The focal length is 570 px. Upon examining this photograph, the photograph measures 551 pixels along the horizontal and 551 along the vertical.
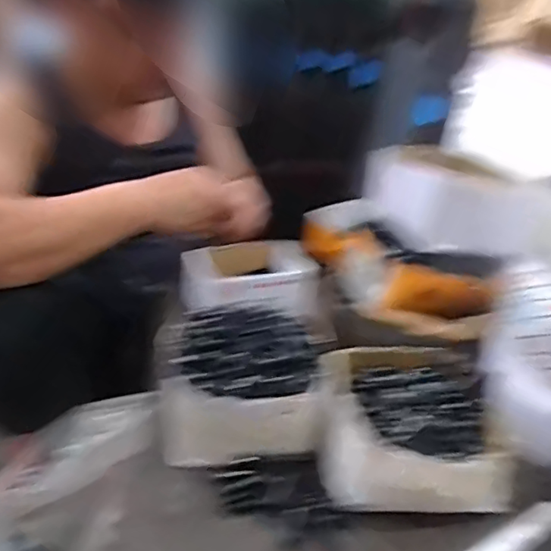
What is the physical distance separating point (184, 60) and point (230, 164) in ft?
0.924

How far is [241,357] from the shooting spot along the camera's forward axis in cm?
49.4

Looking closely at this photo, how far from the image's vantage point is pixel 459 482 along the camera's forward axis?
1.480 ft

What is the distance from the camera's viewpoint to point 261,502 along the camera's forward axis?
0.457m

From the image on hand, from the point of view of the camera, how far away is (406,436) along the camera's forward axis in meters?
0.462

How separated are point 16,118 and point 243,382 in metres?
0.690

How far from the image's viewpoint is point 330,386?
506 millimetres

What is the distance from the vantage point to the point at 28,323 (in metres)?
1.321

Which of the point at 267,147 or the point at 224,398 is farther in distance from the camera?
the point at 267,147

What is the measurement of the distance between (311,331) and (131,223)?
0.347 meters

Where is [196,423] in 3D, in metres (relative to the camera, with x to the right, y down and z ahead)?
(-0.067, 0.126, 0.481)

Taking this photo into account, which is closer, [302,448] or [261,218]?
[302,448]

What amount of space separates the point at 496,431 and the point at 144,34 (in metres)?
0.921

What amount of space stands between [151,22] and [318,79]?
71.9 cm

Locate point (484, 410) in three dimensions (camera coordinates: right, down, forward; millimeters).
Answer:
(182, 118, 499)

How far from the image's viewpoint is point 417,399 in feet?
1.696

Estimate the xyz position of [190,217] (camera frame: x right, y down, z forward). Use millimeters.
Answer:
(-129, -88, 863)

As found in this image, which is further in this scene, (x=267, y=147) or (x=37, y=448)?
(x=267, y=147)

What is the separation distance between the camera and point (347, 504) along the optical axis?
462 mm

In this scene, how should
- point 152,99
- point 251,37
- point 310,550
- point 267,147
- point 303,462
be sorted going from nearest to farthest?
point 310,550
point 303,462
point 152,99
point 267,147
point 251,37

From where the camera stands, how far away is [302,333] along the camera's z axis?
56.8cm

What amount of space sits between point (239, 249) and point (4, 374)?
962mm

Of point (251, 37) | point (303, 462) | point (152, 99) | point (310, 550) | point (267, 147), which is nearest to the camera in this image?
point (310, 550)
